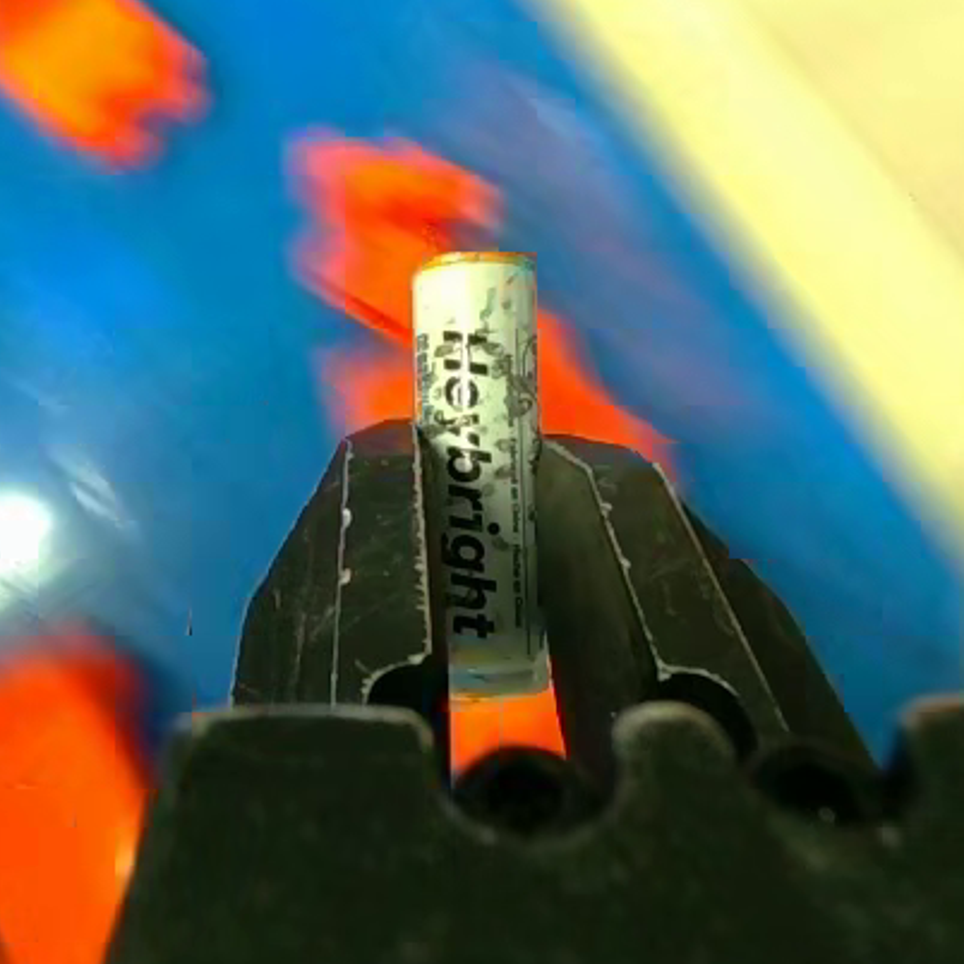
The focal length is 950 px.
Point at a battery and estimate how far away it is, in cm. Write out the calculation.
Position in the image: (473, 298)
Edges: (472, 252), (486, 693)
Apparent size = √((486 − 472)² + (693 − 252)²) = 441 px
True size ≈ 4.8 cm
Distance = focal length × true size / apparent size = 950 × 4.8 / 441 = 10.3 cm
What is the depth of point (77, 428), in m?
0.187
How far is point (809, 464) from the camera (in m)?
0.175
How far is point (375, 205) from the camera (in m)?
0.188
